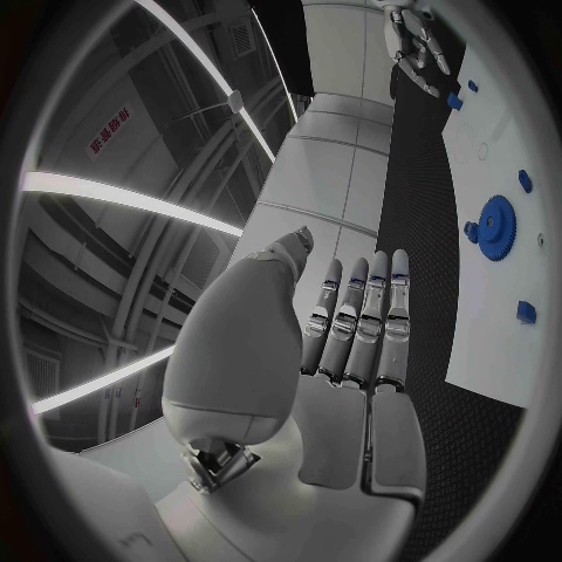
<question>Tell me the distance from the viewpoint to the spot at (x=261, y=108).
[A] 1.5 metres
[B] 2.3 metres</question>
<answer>[B] 2.3 metres</answer>
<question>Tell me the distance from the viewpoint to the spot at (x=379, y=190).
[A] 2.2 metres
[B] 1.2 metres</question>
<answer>[B] 1.2 metres</answer>
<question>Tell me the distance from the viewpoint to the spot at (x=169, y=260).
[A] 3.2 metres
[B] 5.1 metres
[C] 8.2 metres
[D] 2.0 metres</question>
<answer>[D] 2.0 metres</answer>
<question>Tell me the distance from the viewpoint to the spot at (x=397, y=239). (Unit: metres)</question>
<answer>0.3 metres</answer>
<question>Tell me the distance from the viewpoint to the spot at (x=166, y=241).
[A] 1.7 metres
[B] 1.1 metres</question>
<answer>[A] 1.7 metres</answer>
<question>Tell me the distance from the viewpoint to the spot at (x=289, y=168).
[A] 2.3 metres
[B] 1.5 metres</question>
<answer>[B] 1.5 metres</answer>
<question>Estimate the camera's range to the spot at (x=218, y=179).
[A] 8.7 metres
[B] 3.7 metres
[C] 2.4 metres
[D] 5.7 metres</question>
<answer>[C] 2.4 metres</answer>
